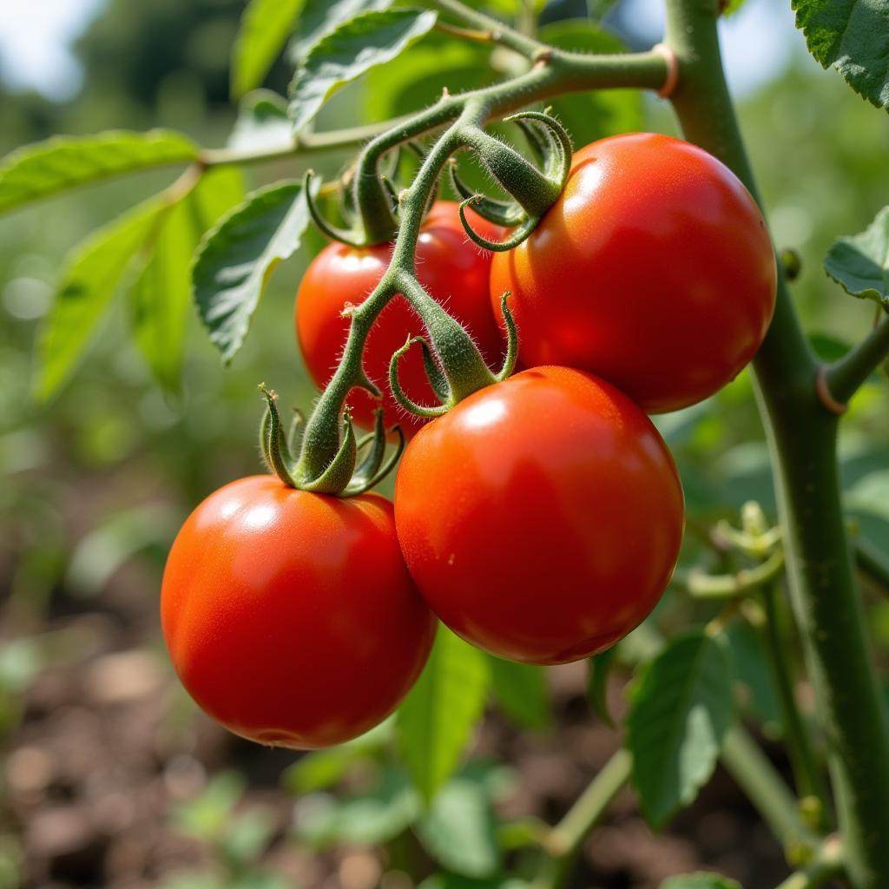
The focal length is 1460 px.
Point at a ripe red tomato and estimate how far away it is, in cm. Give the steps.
Pixel: (542, 516)
Edges: (533, 661), (547, 367)
Size in pixels = √((547 - 533)² + (661 - 367)²) = 294 px
True size ≈ 6.3 cm
Depth = focal length × true size / size in pixels = 1460 × 6.3 / 294 = 31.3 cm
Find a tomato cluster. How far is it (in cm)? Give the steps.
Pixel: (495, 464)
Edges: (220, 721), (744, 192)
Size in pixels = √((744 - 220)² + (721 - 192)²) = 745 px
True size ≈ 16.6 cm
Depth = focal length × true size / size in pixels = 1460 × 16.6 / 745 = 32.5 cm
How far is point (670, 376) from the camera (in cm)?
32.7
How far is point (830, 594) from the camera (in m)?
0.384
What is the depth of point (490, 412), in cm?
31.8
